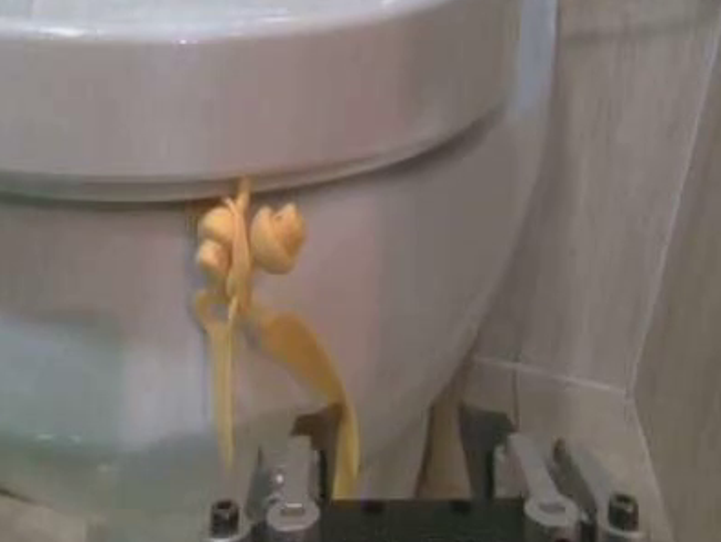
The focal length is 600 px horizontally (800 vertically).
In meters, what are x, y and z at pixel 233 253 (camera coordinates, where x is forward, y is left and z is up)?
(0.188, 0.040, 0.004)

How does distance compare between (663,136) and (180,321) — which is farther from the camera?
(663,136)

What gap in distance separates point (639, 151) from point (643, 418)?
283mm

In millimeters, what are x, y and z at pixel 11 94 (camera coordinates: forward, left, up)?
(164, 95, 36)

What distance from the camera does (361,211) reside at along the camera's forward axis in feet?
0.751

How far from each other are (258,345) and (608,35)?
732 mm

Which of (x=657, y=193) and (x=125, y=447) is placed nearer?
(x=125, y=447)

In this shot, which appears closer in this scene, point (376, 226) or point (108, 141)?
point (108, 141)

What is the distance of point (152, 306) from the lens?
19.6cm

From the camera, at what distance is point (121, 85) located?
0.555 ft

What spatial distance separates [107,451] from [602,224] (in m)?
0.782

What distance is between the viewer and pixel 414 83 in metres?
0.229

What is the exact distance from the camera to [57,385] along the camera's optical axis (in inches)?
7.85

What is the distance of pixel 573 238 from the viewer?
863 mm

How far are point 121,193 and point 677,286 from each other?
774 millimetres

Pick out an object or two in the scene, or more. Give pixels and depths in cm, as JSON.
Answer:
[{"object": "toilet bowl", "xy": [30, 357], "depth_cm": 19.7}, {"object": "yellow loop tag", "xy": [247, 248], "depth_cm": 19.0}]

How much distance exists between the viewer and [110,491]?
219 mm

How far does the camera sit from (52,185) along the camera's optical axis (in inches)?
6.81
